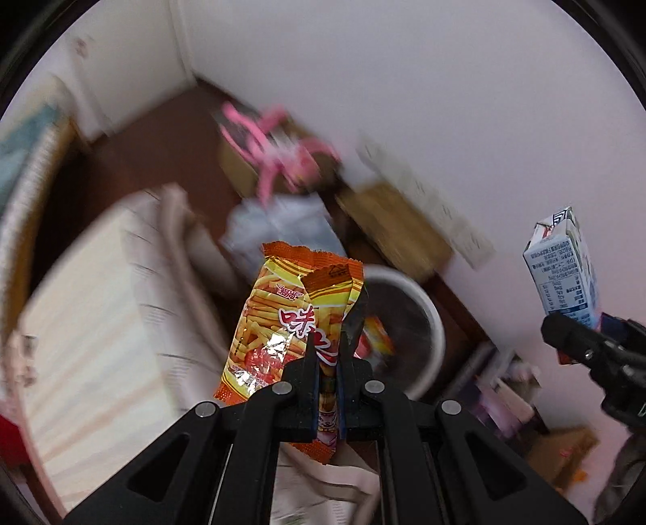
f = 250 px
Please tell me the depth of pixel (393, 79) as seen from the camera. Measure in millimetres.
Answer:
383 mm
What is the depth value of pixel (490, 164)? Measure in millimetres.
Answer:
342 mm
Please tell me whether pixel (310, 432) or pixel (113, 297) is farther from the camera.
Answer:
pixel (113, 297)
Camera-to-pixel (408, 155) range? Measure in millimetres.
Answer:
502 mm
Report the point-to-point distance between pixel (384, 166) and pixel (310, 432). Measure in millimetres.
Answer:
640 mm
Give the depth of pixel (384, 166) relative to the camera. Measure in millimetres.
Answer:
589 mm
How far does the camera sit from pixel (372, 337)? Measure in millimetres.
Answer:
579 mm
